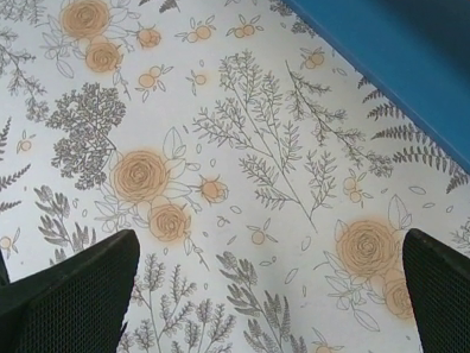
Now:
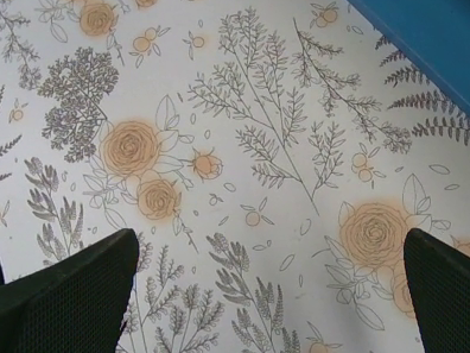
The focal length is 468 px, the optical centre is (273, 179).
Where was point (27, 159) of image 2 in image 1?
[37, 187]
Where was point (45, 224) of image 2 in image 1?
[58, 248]
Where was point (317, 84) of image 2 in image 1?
[309, 118]
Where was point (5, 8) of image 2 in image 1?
[9, 45]
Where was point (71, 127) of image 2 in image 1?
[81, 157]
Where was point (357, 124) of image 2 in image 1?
[346, 152]
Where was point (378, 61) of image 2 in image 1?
[360, 98]
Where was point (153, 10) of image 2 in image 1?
[157, 50]
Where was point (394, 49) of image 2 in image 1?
[374, 88]
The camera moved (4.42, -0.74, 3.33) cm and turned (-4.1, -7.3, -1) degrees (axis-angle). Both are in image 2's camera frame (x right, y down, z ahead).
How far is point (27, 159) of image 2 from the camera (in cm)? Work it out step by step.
In image 1: (37, 187)
Lens distortion: small
Corrected for the turn = (37, 187) rotated by (4.1, 7.3, 1) degrees = (108, 150)
Shift in x = 108 − 27 = 81 px
Pixels from centre = 108 − 273 = -165 px
Depth = (focal length × move right − pixels from centre × move ahead) ÷ shift = (468 × 4.42 − (-165) × 3.33) ÷ 81 = (2068.56 − (-549.45)) ÷ 81 = 2618.01 ÷ 81 = 32.3 cm
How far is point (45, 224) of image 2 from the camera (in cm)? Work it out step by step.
In image 1: (58, 248)
Lens distortion: small
Corrected for the turn = (58, 248) rotated by (4.1, 7.3, 1) degrees = (127, 209)
Shift in x = 127 − 45 = 82 px
Pixels from centre = 127 − 273 = -146 px
Depth = (focal length × move right − pixels from centre × move ahead) ÷ shift = (468 × 4.42 − (-146) × 3.33) ÷ 82 = (2068.56 − (-486.18)) ÷ 82 = 2554.74 ÷ 82 = 31.2 cm
